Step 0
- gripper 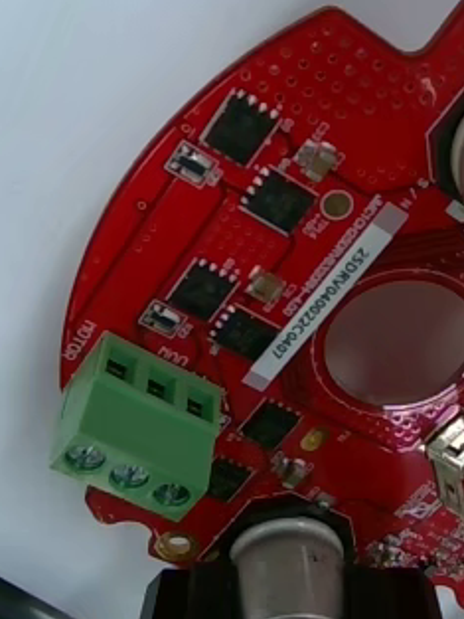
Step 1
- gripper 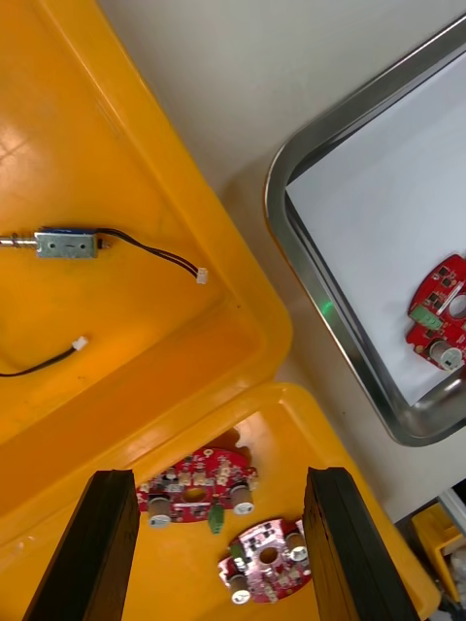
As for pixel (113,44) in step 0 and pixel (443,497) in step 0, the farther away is pixel (443,497) in step 0.
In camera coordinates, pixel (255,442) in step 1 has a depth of 29.4 cm.
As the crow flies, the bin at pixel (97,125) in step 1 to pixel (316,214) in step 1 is 13.3 cm.
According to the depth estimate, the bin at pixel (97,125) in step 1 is 19.3 cm from the camera.
